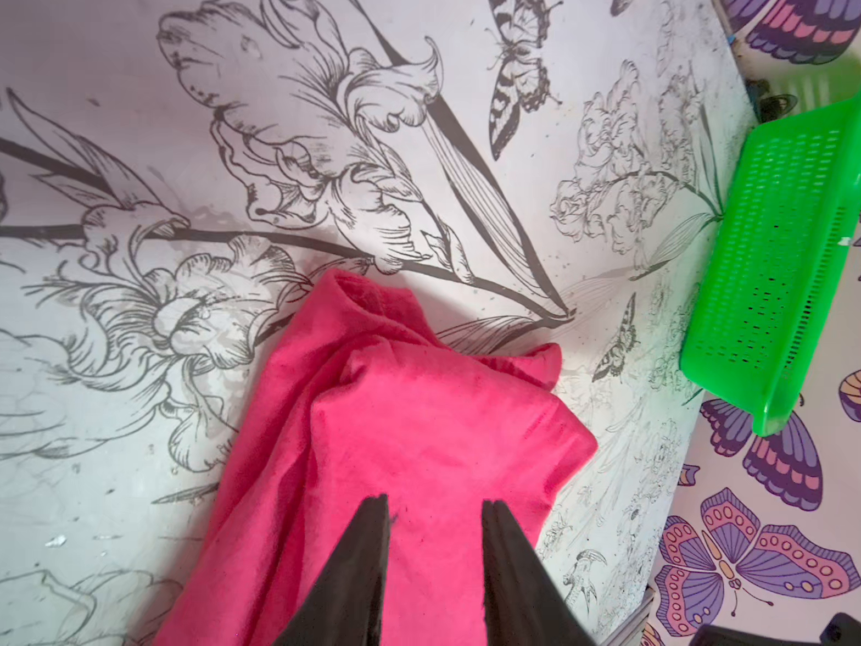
**how far the crimson cloth near [379, 413] from gripper fingers
Report lengths in cm. Round it.**
Estimated at 6 cm.

